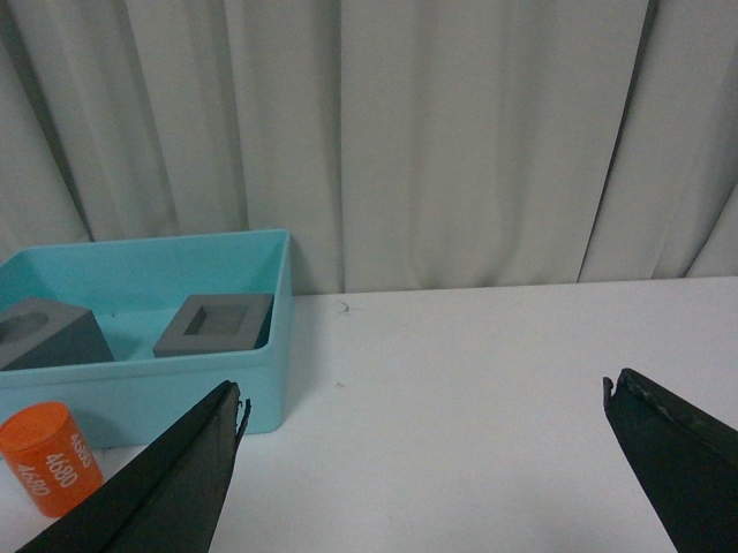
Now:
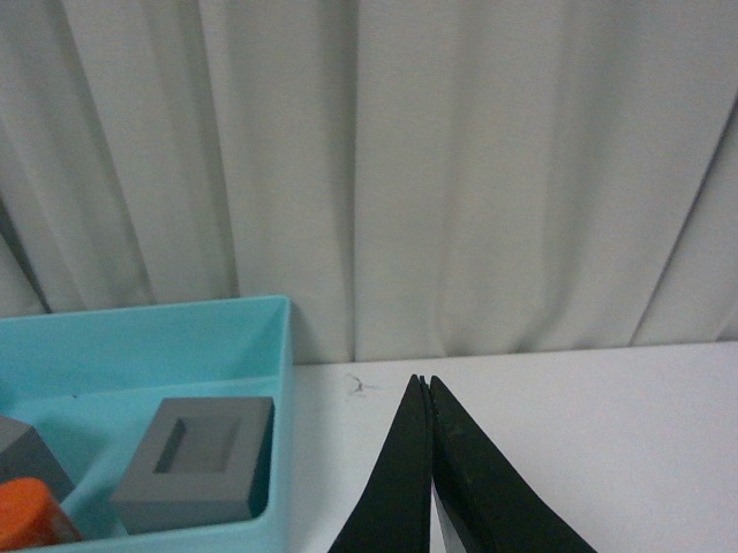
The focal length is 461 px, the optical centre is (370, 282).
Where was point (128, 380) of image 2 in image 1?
[157, 302]
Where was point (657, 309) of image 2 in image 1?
[597, 248]
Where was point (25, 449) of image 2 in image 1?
[86, 327]
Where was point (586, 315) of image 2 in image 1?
[537, 253]
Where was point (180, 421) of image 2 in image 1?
[202, 308]
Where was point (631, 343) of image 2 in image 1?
[578, 280]
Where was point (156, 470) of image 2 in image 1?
[185, 333]
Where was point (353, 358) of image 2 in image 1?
[343, 290]
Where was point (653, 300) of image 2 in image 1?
[592, 240]
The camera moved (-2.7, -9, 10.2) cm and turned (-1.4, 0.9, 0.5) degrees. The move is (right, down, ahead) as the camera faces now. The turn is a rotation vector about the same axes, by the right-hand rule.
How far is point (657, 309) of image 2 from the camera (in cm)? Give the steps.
Same point in image 1: (597, 248)
Lens distortion: small
Corrected for the turn = (597, 248) rotated by (1.4, -0.9, -0.5) degrees = (588, 235)
Disparity in y = 235 - 309 = -74 px
Pixels from centre = 235 - 282 = -47 px
Depth = (focal length × move down - pixels from centre × move ahead) / disparity = (461 × (-9) - (-47) × 10.2) / (-74) = (-4149 - (-479.4)) / (-74) = -3669.6 / (-74) = 49.6 cm
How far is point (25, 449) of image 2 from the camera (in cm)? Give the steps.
Same point in image 1: (86, 327)
Lens distortion: small
Corrected for the turn = (86, 327) rotated by (1.4, -0.9, -0.5) degrees = (77, 319)
Disparity in y = 319 - 449 = -130 px
Pixels from centre = 319 - 282 = 37 px
Depth = (focal length × move down - pixels from centre × move ahead) / disparity = (461 × (-9) - 37 × 10.2) / (-130) = (-4149 - 377.4) / (-130) = -4526.4 / (-130) = 34.8 cm
